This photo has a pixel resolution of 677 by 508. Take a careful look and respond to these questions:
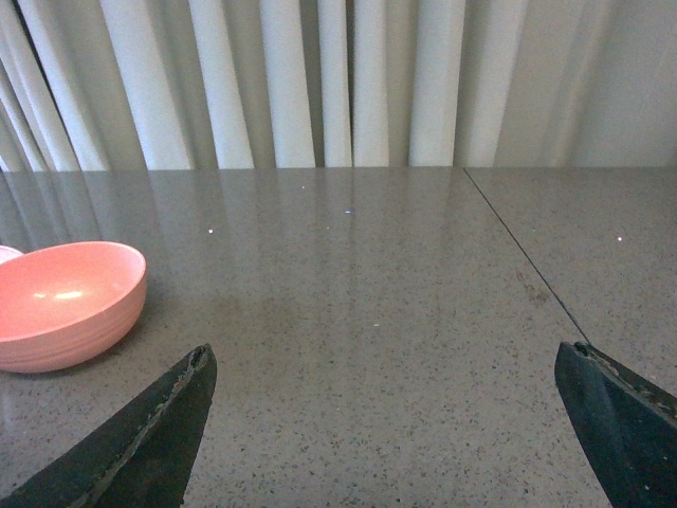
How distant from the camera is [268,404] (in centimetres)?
28.7

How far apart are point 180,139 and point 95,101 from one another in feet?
0.49

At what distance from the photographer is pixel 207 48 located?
621 mm

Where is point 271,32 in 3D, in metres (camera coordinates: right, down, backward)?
(-0.098, -0.330, -0.609)

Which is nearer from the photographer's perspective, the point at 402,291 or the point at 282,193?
the point at 402,291

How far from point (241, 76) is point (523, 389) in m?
0.59

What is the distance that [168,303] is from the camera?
0.39 meters

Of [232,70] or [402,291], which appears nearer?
[402,291]

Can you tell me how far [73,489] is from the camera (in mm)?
60

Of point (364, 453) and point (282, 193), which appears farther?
point (282, 193)

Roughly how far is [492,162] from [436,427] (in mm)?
563

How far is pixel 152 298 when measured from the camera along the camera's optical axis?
39.5cm

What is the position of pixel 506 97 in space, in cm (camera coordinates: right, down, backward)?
(26.2, -25.3, -65.7)

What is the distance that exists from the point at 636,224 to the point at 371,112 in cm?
39.4

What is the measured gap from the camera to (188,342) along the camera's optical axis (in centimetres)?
34.2

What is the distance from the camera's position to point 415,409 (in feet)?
0.92

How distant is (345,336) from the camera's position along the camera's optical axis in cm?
34.6

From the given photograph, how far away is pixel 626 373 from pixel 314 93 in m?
0.66

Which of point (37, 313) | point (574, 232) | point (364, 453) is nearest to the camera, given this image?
point (364, 453)

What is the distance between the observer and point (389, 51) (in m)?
0.62

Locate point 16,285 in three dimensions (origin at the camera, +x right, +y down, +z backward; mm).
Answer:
(-273, 22, -352)

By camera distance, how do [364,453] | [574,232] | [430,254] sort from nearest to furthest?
[364,453]
[430,254]
[574,232]

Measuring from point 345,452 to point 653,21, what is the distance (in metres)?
0.75
